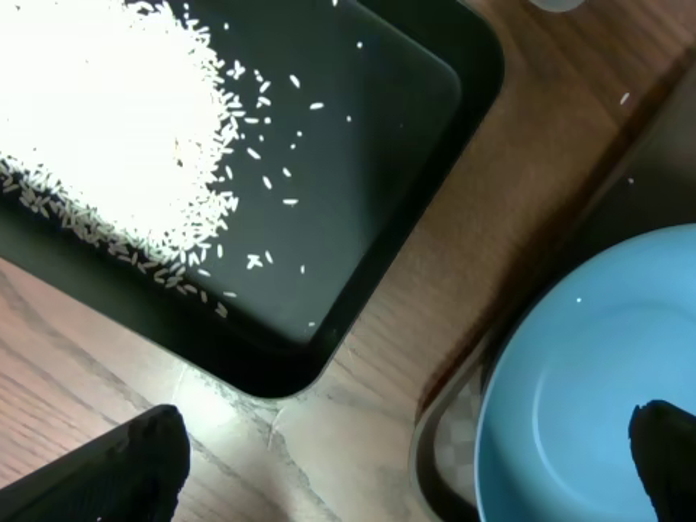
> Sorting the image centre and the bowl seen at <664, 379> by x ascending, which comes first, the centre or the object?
the centre
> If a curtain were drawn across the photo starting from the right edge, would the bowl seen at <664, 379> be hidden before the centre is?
yes
